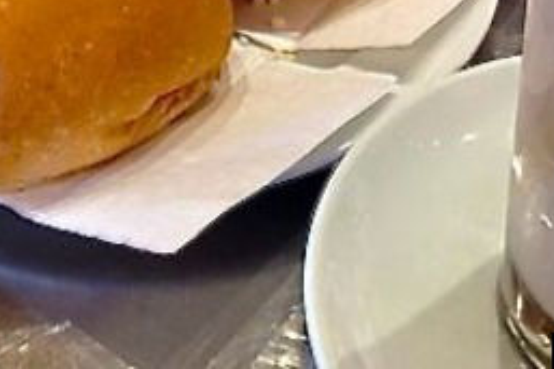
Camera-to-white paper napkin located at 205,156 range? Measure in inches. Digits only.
20.2

